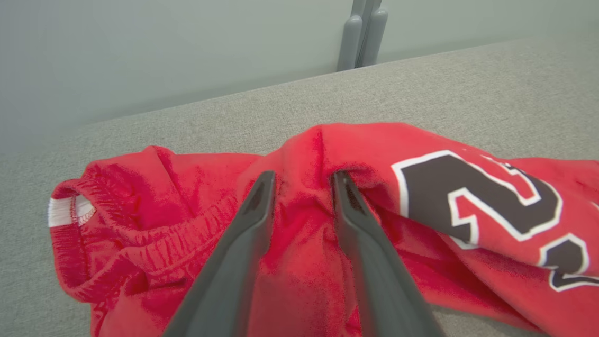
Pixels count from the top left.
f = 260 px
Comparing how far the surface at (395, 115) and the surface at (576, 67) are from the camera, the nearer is the surface at (395, 115).
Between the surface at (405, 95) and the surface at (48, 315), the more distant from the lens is the surface at (405, 95).
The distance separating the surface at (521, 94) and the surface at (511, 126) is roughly 6.0 centimeters.
